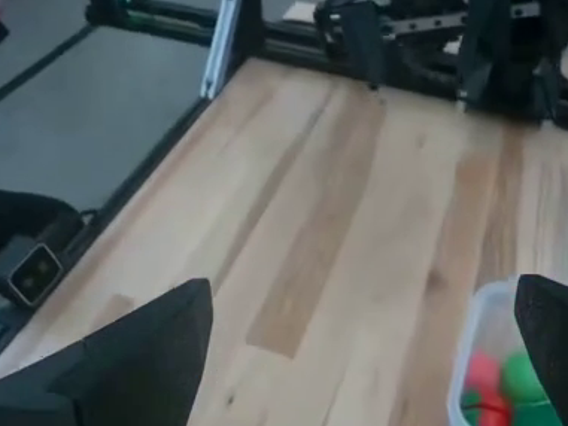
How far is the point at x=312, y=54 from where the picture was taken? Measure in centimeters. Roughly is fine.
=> Somewhere near 68 cm.
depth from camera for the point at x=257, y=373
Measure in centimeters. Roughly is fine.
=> 40 cm from the camera.
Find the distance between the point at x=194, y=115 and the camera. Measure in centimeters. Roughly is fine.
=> It's 62 cm away.
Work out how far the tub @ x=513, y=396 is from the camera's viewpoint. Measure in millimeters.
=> 340 mm.
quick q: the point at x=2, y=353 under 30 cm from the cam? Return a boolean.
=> False
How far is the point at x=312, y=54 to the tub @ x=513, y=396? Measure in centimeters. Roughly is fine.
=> Best guess: 51 cm.
